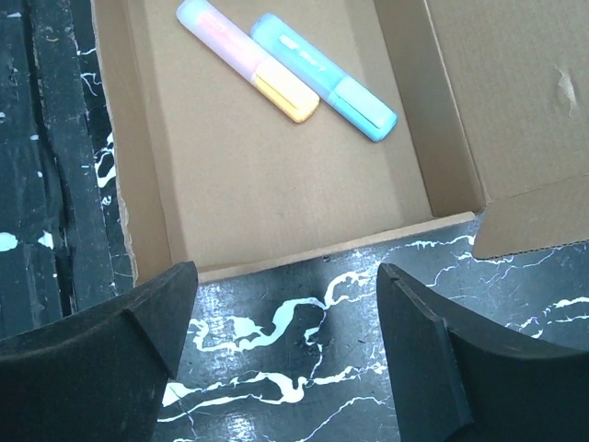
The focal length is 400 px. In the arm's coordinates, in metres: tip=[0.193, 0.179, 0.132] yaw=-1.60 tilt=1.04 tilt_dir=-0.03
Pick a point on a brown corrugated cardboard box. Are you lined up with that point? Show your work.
Brown corrugated cardboard box: pixel (537, 89)
Going straight down, the gripper lands at: (288, 281)
Error right in the picture: about 0.120 m
Error up in the picture: about 0.086 m
Picture right, in the arm's axes = (cos(yaw), sin(yaw)) = (cos(-1.60), sin(-1.60)) = (-0.029, -1.000)
Picture up, in the arm's axes = (-sin(yaw), cos(yaw)) = (1.000, -0.029)
Move = error right * picture right + error up * picture up = 0.120 * (-0.029, -1.000) + 0.086 * (1.000, -0.029) = (0.083, -0.122) m
Target = tip + move = (0.193, 0.179) + (0.083, -0.122) = (0.276, 0.057) m
Length of the move = sqrt(0.083^2 + (-0.122)^2) = 0.148 m
Lined up (within 0.02 m)? 0.148 >= 0.02, so no
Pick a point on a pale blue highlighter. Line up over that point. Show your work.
Pale blue highlighter: pixel (337, 87)
Going straight down, the gripper lands at: (288, 281)
Error right in the picture: about 0.032 m
Error up in the picture: about 0.126 m
Picture right, in the arm's axes = (cos(yaw), sin(yaw)) = (cos(-1.60), sin(-1.60)) = (-0.029, -1.000)
Picture up, in the arm's axes = (-sin(yaw), cos(yaw)) = (1.000, -0.029)
Move = error right * picture right + error up * picture up = 0.032 * (-0.029, -1.000) + 0.126 * (1.000, -0.029) = (0.125, -0.036) m
Target = tip + move = (0.193, 0.179) + (0.125, -0.036) = (0.318, 0.143) m
Length of the move = sqrt(0.125^2 + (-0.036)^2) = 0.130 m
Lined up before moving (within 0.02 m)? 0.130 >= 0.02, so no
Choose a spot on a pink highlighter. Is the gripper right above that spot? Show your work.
Pink highlighter: pixel (272, 78)
Going straight down, the gripper lands at: (288, 281)
Error right in the picture: about -0.011 m
Error up in the picture: about 0.133 m
Picture right, in the arm's axes = (cos(yaw), sin(yaw)) = (cos(-1.60), sin(-1.60)) = (-0.029, -1.000)
Picture up, in the arm's axes = (-sin(yaw), cos(yaw)) = (1.000, -0.029)
Move = error right * picture right + error up * picture up = -0.011 * (-0.029, -1.000) + 0.133 * (1.000, -0.029) = (0.133, 0.007) m
Target = tip + move = (0.193, 0.179) + (0.133, 0.007) = (0.326, 0.186) m
Length of the move = sqrt(0.133^2 + 0.007^2) = 0.133 m
Lined up (within 0.02 m)? 0.133 >= 0.02, so no
